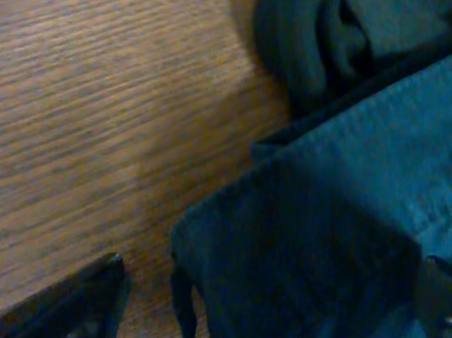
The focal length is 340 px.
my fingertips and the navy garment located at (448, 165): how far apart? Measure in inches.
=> Approximately 2.3 inches.
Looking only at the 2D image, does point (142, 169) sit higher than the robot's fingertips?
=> Yes.
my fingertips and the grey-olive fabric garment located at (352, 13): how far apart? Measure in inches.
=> Approximately 3.2 inches.
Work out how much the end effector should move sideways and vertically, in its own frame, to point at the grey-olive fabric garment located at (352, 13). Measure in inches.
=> Right by 1.0 inches, up by 2.6 inches.
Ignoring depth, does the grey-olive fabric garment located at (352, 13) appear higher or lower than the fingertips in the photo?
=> Higher.
